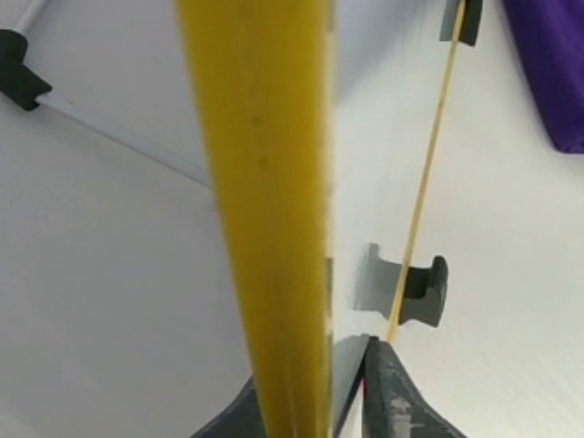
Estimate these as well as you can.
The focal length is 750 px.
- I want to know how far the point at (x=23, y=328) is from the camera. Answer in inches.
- 8.2 inches
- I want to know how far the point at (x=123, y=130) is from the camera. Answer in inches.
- 9.9 inches
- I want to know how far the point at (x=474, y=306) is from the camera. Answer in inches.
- 12.2 inches
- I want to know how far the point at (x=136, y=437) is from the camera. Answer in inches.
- 8.3 inches
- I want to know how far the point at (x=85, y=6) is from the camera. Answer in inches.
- 10.3 inches
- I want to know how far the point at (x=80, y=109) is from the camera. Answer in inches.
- 9.6 inches
